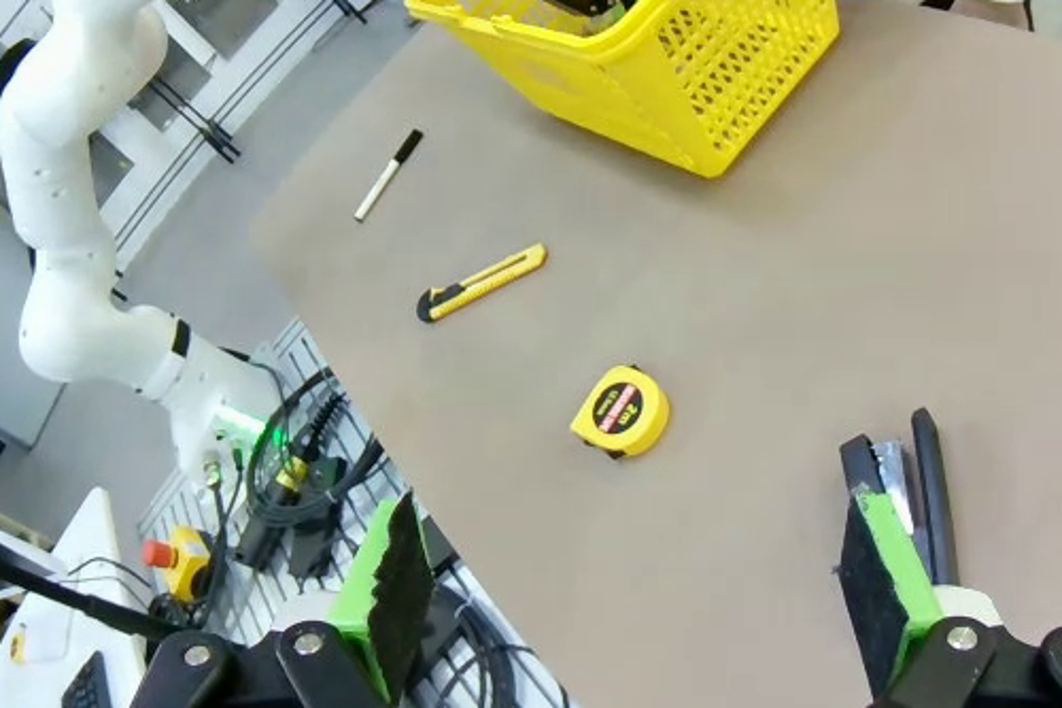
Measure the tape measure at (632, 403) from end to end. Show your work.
Physical span ≈ 5.6 cm
Opposite edges: (603, 448), (649, 379)
Apparent span = √((649 − 603)² + (448 − 379)²) = 83 px
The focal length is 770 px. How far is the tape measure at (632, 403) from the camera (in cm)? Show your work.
Depth = focal length × physical span ÷ apparent span = 770 × 5.6 ÷ 83 = 52.0 cm
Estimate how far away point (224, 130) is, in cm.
415.0
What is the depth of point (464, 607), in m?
0.670
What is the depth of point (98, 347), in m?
0.774
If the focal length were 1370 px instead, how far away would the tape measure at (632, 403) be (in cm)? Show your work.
Depth = focal length × physical span ÷ apparent span = 1370 × 5.6 ÷ 83 = 92.4 cm
